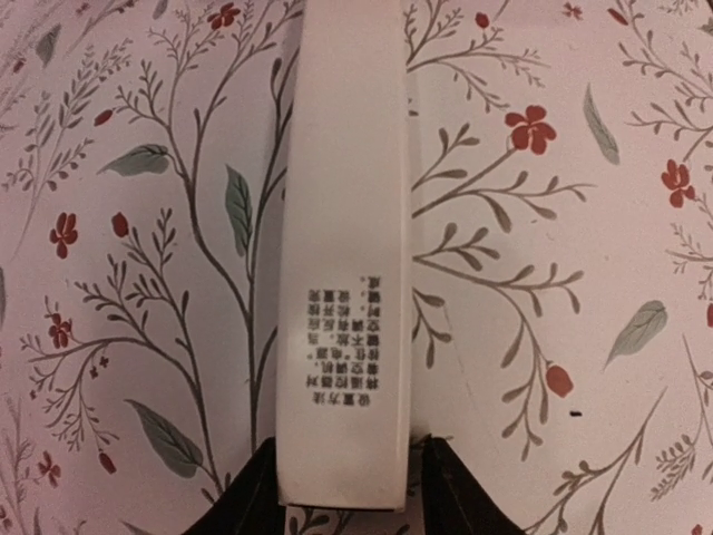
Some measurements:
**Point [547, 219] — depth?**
0.10 meters, roughly.

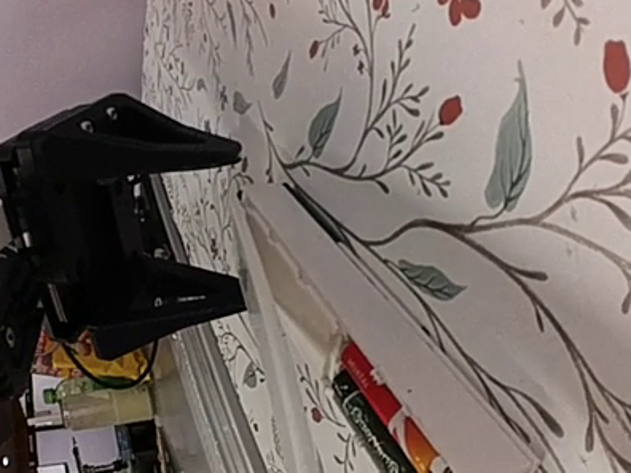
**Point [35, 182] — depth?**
0.20 meters, roughly.

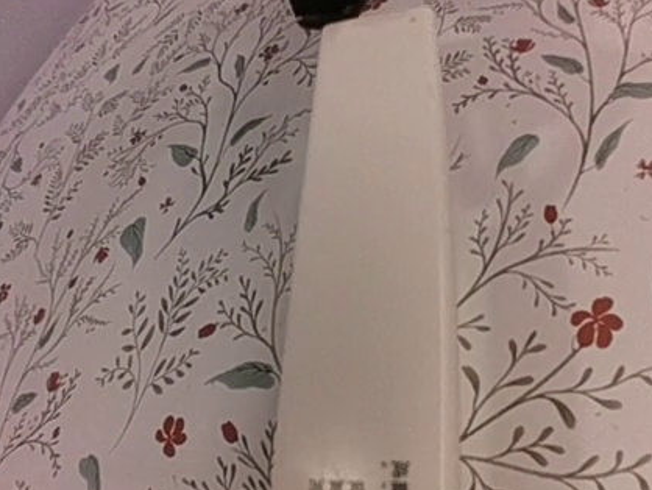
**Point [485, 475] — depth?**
0.15 meters, roughly.

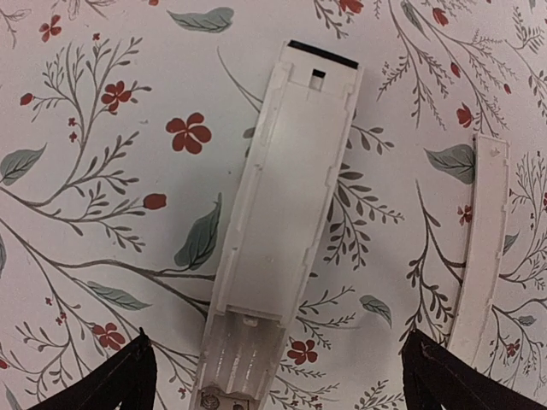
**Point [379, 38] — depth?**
0.11 meters, roughly.

